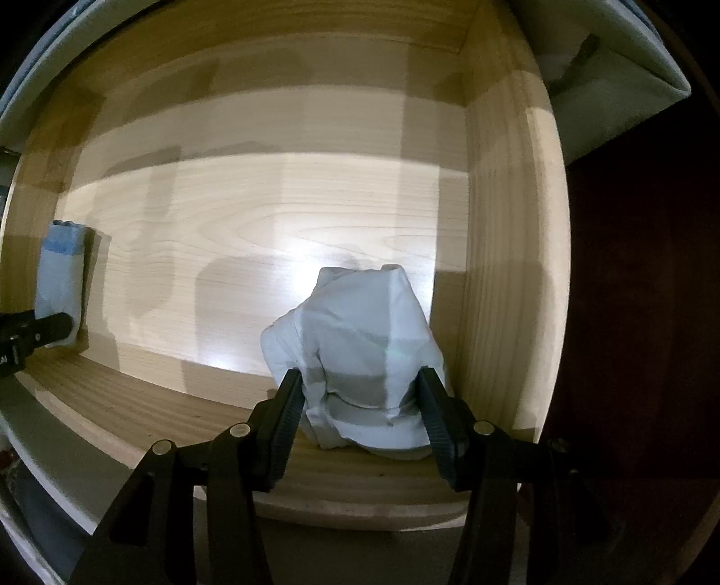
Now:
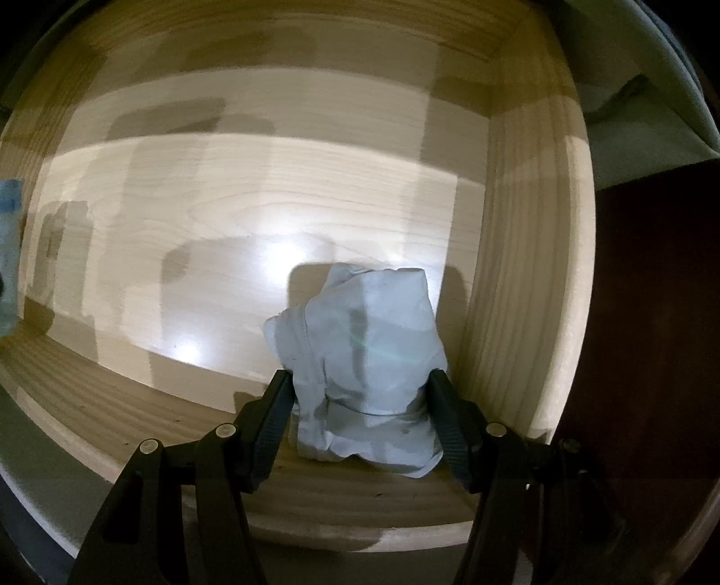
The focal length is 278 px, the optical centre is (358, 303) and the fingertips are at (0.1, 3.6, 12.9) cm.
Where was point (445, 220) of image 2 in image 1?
[431, 211]
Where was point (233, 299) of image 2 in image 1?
[246, 305]
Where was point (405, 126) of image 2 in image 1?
[386, 128]
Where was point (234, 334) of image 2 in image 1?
[252, 337]
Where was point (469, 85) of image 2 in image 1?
[442, 79]
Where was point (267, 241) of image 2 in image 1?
[269, 250]
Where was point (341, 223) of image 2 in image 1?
[333, 226]
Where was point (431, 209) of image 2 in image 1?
[416, 202]
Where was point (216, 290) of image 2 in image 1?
[229, 299]
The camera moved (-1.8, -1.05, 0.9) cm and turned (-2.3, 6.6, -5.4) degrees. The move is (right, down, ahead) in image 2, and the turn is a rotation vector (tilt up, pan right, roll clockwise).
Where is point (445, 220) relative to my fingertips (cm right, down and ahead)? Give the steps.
In image 1: (431, 211)
Lens distortion: small
Without the rotation = (431, 211) rotated by (2.3, -6.6, 5.4) degrees = (407, 207)
Shift in x = 407 - 445 = -38 px
Pixels from centre = 407 - 358 = 49 px
Depth = (focal length * move right - pixels from centre * move ahead) / shift = (278 * (-1.8) - 49 * 0.9) / (-38) = (-500.4 - 44.1) / (-38) = -544.5 / (-38) = 14.3 cm
Right of the camera: about 4.8 cm
Down from the camera: about -4.6 cm
Offset = (right, down, depth) - fingertips = (4.8, -4.6, 14.3) - (0.1, 3.6, 12.9) = (4.7, -8.2, 1.4) cm
Between the fingers? no
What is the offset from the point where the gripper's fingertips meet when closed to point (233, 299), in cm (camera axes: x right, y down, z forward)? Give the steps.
In image 1: (246, 305)
Lens distortion: small
Without the rotation = (246, 305) rotated by (2.3, -6.6, 5.4) degrees = (208, 281)
Shift in x = 208 - 233 = -25 px
Pixels from centre = 208 - 358 = -150 px
Depth = (focal length * move right - pixels from centre * move ahead) / shift = (278 * (-1.8) - (-150) * 0.9) / (-25) = (-500.4 - (-135)) / (-25) = -365.4 / (-25) = 14.6 cm
Right of the camera: about -7.1 cm
Down from the camera: about -0.3 cm
Offset = (right, down, depth) - fingertips = (-7.1, -0.3, 14.6) - (0.1, 3.6, 12.9) = (-7.2, -3.9, 1.7) cm
Between the fingers? no
